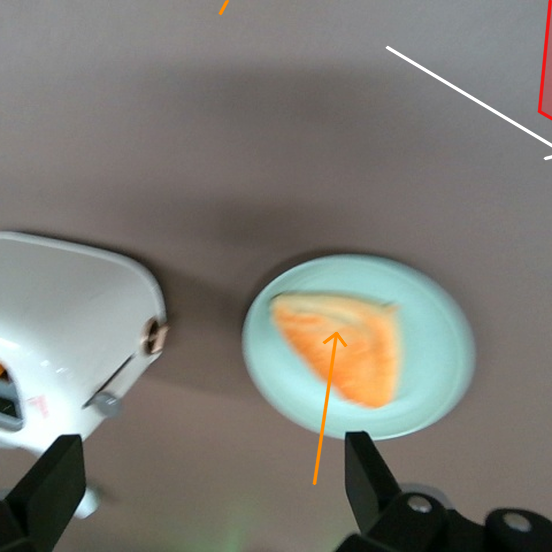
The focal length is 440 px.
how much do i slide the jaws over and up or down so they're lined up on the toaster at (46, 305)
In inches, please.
6.2 in left and 0.1 in up

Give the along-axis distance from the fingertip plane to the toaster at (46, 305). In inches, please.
about 8.4 in

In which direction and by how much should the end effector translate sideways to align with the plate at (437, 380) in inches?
7.2 in right

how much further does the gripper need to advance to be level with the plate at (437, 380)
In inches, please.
about 9.6 in

